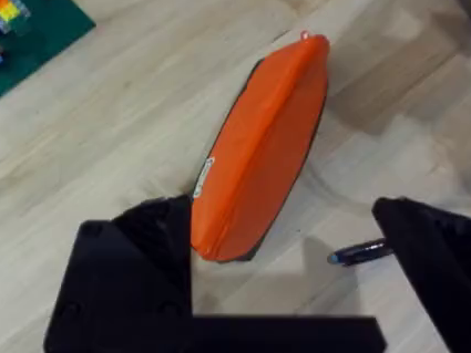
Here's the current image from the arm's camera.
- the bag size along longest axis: 21 cm.
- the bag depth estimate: 31 cm.
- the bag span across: 9 cm.
